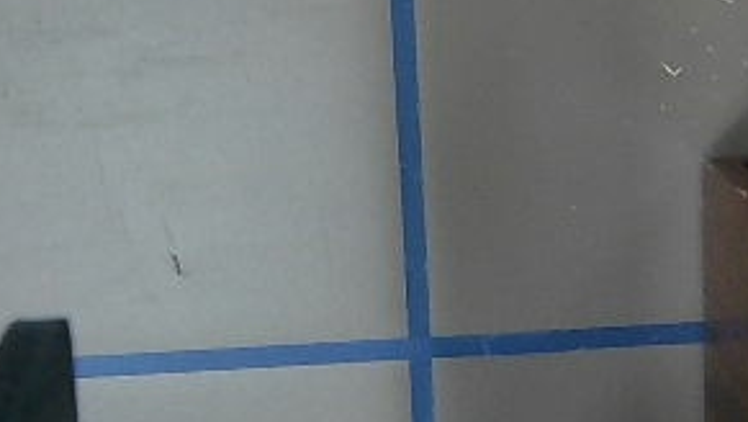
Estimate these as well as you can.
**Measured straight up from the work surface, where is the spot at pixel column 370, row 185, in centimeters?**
0.0 centimetres.

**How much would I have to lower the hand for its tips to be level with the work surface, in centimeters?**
33.6 centimetres.

